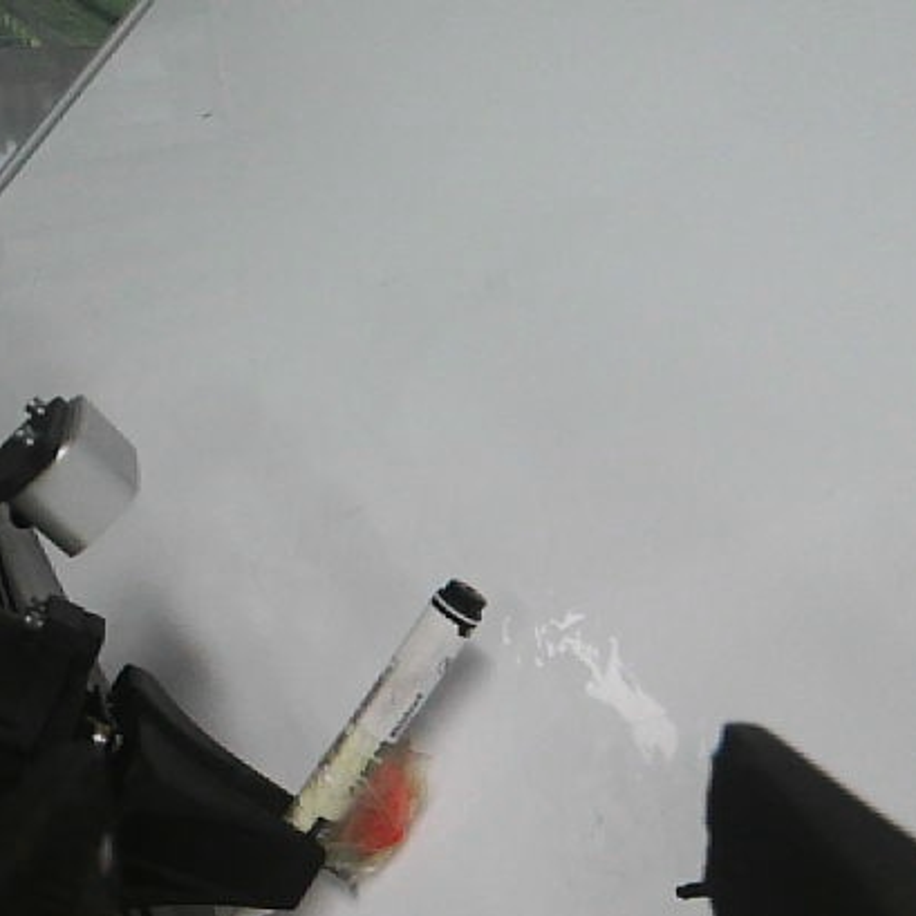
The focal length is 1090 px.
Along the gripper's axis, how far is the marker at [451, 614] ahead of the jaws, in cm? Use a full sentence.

Projected onto the approach axis, the distance from the fingertips to the marker at [451, 614] comes to 19.3 cm.

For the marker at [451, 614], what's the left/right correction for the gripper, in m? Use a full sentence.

The lateral move that lines the hand up with the marker at [451, 614] is 0.012 m right.

